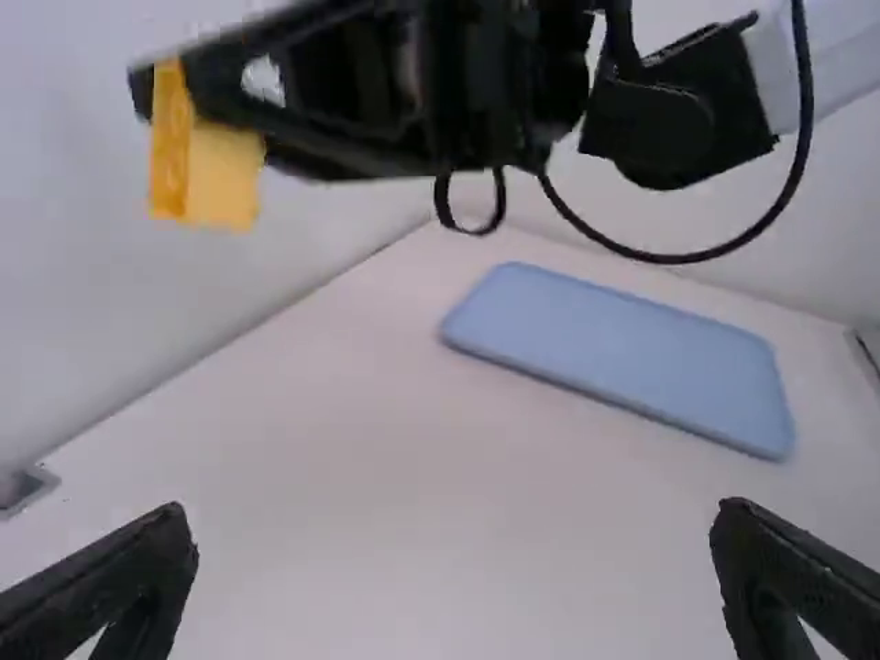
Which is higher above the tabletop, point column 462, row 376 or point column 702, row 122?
Point column 702, row 122
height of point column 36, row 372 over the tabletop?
5.2 centimetres
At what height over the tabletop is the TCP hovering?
23.7 centimetres
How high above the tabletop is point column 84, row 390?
2.0 centimetres
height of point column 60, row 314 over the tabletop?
8.8 centimetres
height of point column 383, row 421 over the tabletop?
0.0 centimetres
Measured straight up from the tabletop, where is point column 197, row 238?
10.9 centimetres
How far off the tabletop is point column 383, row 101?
28.7 centimetres
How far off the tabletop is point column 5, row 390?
4.9 centimetres
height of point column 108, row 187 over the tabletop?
17.0 centimetres
